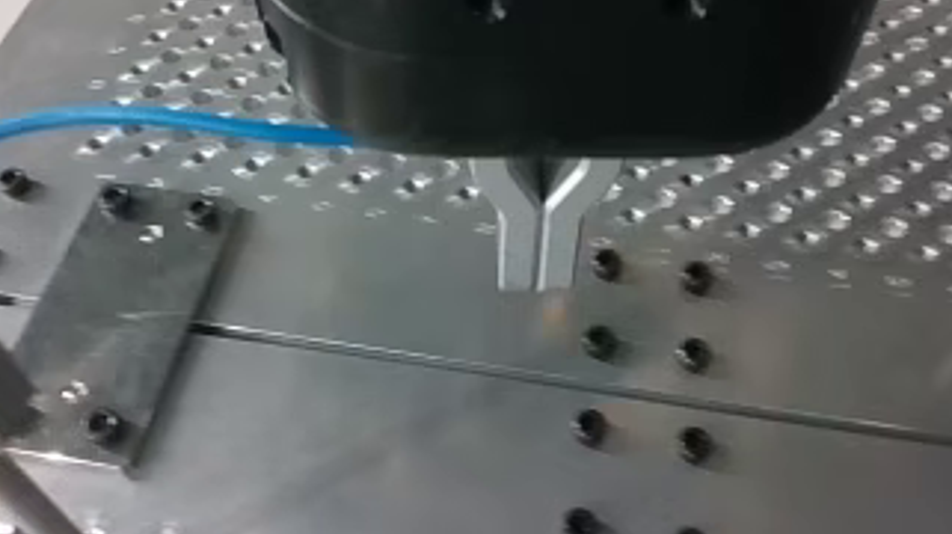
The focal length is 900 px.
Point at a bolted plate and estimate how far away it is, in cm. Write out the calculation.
Position in the image: (129, 310)
Endpoints: (56, 450), (167, 191)
Apparent size = √((167 - 56)² + (450 - 191)²) = 282 px
Actual size ≈ 9.5 cm
Distance from the camera = focal length × actual size / apparent size = 900 × 9.5 / 282 = 30.3 cm
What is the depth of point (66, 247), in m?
0.310
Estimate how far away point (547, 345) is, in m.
0.288
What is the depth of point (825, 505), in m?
0.258
